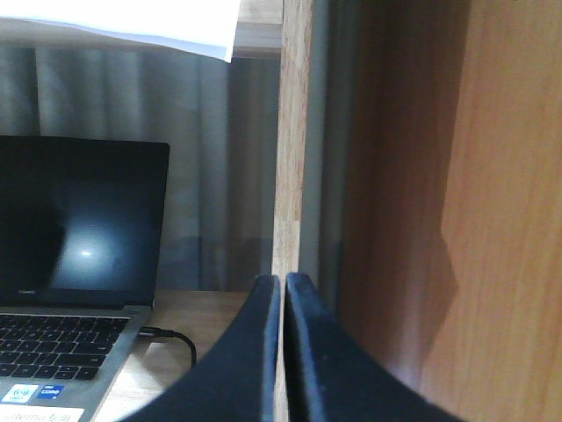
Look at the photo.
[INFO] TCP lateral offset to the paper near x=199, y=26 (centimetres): 3.9 to the left
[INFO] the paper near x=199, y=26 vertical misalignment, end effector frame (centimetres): 7.2 up
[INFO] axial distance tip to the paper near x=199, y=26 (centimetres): 13.5
